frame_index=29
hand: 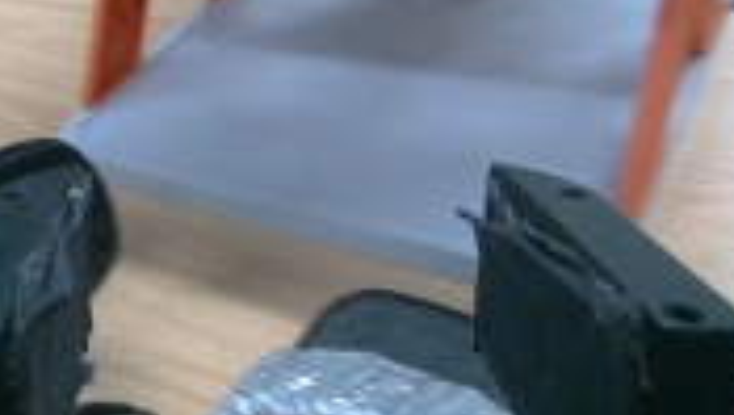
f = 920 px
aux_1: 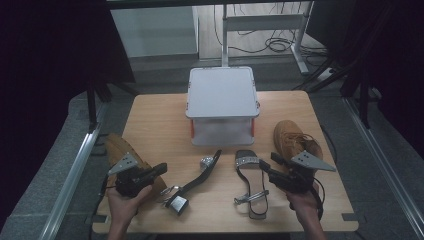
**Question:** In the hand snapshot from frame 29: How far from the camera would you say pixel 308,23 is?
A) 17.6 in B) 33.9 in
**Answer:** A

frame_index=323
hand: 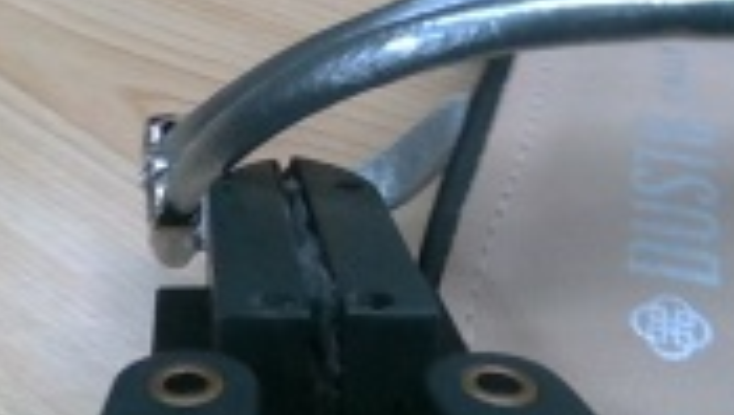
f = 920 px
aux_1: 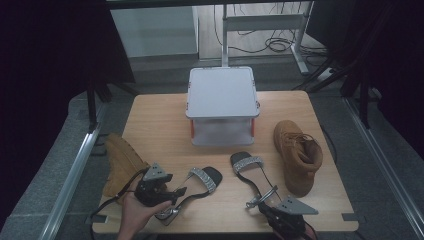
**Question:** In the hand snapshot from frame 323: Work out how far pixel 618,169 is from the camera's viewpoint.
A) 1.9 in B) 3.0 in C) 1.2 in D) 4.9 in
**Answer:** D

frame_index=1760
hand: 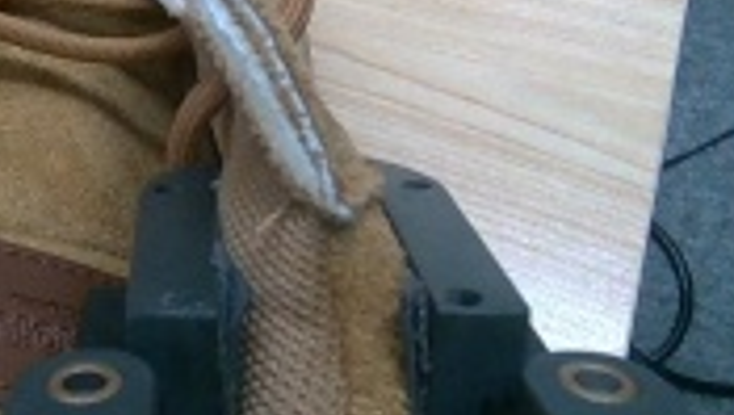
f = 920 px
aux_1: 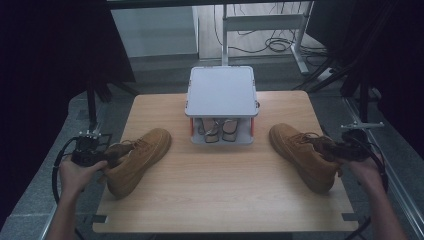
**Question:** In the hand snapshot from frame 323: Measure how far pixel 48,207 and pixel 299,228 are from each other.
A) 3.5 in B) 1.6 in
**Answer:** A

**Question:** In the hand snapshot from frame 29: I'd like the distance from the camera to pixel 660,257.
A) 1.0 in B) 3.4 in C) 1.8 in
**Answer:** B

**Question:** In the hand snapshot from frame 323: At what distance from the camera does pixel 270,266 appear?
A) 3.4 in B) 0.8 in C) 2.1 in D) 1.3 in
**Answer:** A

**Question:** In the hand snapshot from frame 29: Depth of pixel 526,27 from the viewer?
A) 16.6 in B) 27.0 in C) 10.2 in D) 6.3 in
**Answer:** A

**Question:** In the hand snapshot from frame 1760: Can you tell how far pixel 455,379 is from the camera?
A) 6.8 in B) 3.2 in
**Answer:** B

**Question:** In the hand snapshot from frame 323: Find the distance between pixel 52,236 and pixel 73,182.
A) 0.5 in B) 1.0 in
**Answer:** A

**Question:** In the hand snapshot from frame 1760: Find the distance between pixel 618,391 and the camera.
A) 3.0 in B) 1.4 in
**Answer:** A

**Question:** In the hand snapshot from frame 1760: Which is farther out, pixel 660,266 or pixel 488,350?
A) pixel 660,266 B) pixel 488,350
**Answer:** A

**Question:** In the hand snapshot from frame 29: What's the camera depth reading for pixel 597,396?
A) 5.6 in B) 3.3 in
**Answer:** B

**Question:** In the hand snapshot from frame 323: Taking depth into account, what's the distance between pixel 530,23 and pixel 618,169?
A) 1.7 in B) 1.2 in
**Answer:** A

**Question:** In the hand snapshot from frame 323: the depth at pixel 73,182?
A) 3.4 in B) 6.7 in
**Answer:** B

